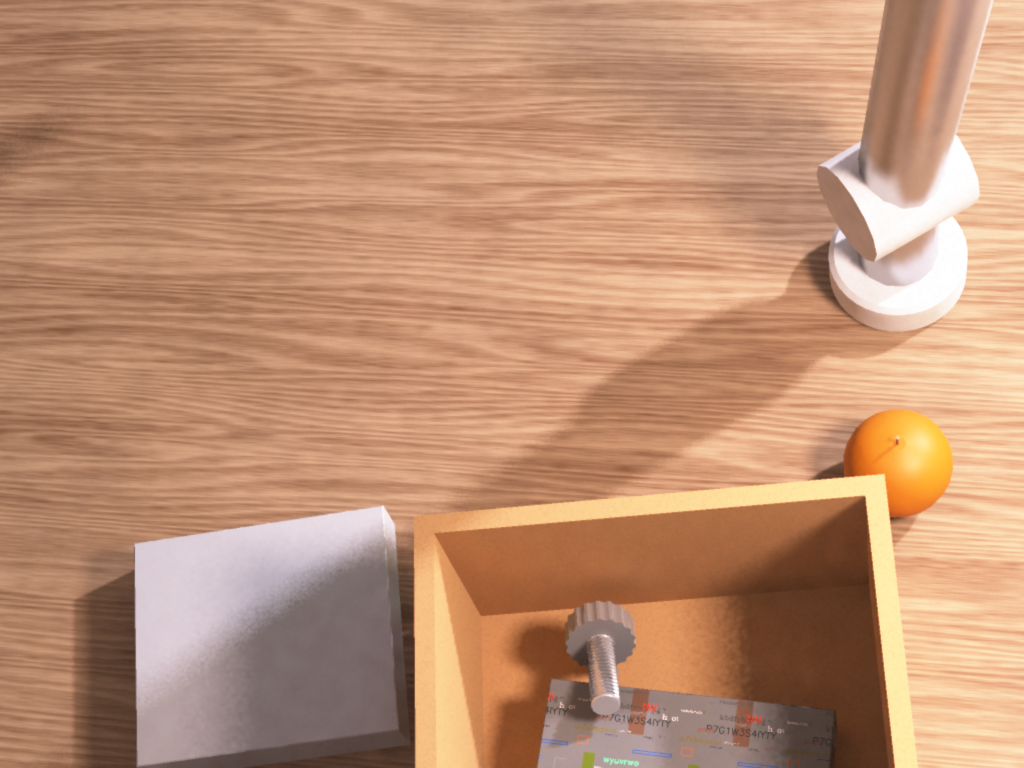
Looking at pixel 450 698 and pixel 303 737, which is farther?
pixel 303 737

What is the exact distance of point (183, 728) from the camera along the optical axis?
4.703 feet

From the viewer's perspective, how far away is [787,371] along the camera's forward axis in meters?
1.51

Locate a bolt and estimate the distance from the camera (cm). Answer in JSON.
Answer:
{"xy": [601, 649], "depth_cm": 138.1}

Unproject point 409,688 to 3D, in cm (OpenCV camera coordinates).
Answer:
(-7.3, 21.6, 145.9)

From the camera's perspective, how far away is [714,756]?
4.423 feet

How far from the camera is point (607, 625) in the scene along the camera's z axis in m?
1.39

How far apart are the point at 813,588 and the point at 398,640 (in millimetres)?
294

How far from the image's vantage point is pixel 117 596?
1527mm

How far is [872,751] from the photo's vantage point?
4.534 ft

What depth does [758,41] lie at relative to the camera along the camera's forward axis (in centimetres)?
163.8

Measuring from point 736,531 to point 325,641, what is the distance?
0.31 meters

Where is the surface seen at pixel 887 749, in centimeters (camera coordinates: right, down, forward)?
(24.8, 24.1, 136.1)

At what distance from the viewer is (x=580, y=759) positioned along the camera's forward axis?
136.2cm

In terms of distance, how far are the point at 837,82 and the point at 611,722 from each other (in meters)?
0.55

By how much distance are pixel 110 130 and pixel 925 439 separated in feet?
2.39

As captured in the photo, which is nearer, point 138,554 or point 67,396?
point 138,554
